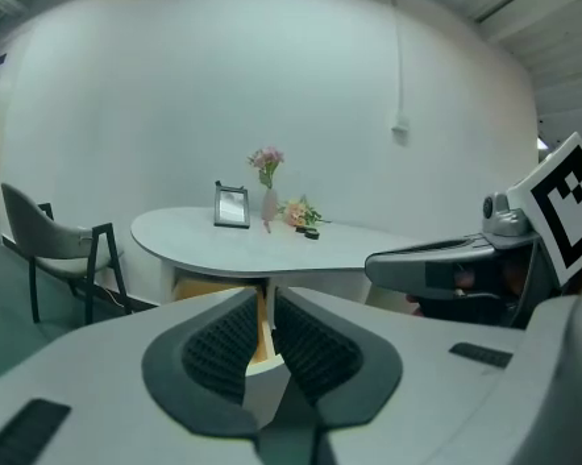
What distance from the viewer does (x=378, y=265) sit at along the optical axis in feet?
0.53

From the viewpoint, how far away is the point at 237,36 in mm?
730

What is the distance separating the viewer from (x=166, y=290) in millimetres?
516

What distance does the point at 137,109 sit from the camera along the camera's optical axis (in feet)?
2.50

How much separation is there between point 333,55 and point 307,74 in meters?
0.21

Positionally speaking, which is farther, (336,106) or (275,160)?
(336,106)

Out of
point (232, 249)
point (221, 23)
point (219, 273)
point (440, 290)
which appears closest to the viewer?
point (440, 290)

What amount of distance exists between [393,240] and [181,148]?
1.14 metres

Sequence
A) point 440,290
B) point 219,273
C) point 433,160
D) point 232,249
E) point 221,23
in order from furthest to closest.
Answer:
point 433,160 → point 221,23 → point 232,249 → point 219,273 → point 440,290

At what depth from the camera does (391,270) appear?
0.502ft

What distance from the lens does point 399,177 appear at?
1.07m

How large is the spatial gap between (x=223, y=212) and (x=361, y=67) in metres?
1.10

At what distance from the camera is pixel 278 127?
2.983 ft

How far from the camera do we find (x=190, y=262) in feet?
1.18

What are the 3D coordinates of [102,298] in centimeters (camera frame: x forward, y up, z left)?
(103.7, -53.1, 126.7)

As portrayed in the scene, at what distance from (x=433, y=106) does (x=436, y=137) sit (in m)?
0.21

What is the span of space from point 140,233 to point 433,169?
4.916 feet

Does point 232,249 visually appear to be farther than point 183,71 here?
No

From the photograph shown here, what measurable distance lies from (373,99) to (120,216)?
5.282 feet

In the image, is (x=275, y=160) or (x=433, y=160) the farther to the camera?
(x=433, y=160)

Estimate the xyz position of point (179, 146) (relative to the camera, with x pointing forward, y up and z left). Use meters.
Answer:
(0.862, 0.428, 0.574)

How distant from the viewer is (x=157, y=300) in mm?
1062

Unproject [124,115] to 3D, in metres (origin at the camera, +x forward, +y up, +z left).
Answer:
(0.757, 0.622, 0.935)
